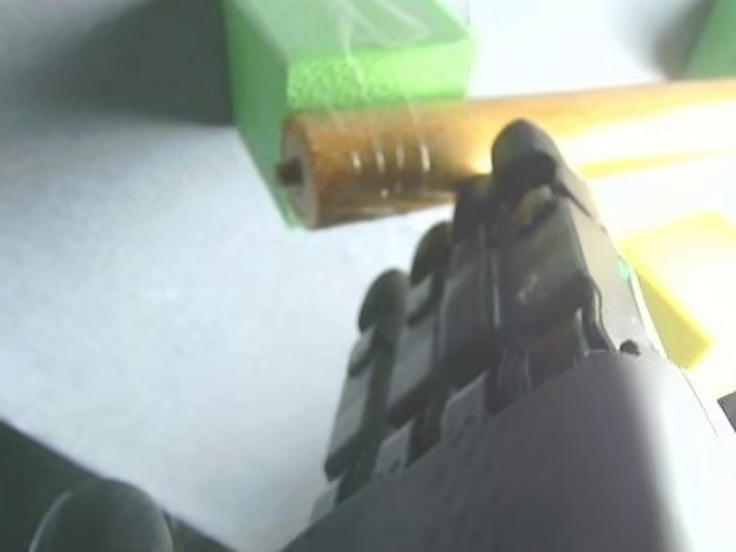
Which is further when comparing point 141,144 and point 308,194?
point 141,144

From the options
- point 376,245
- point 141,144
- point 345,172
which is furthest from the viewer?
point 376,245

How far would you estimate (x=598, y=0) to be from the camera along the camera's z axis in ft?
0.916

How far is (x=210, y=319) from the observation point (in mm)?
305

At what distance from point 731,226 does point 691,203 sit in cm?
3.9

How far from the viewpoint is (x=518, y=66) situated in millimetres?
284

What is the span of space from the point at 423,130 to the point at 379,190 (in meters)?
0.020

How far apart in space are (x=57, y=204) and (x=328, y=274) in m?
0.131

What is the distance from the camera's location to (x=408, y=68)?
0.177 meters

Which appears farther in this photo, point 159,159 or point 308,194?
point 159,159

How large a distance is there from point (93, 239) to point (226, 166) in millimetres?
60

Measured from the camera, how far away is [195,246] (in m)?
0.272

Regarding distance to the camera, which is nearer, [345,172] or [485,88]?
[345,172]

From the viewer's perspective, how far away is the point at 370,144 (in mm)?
164

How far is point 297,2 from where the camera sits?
0.622 feet

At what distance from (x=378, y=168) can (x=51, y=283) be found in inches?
6.36

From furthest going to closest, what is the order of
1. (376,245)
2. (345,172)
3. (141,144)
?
(376,245)
(141,144)
(345,172)

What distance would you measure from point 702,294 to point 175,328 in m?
0.322

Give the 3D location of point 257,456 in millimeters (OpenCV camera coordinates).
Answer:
(-78, 127, 413)

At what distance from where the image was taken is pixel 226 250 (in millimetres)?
281

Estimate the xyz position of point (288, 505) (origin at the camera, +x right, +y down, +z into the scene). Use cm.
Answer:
(-6.7, 19.3, 48.6)

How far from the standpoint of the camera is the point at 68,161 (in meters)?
0.225

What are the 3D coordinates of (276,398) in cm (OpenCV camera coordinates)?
(-5.9, 7.8, 37.7)
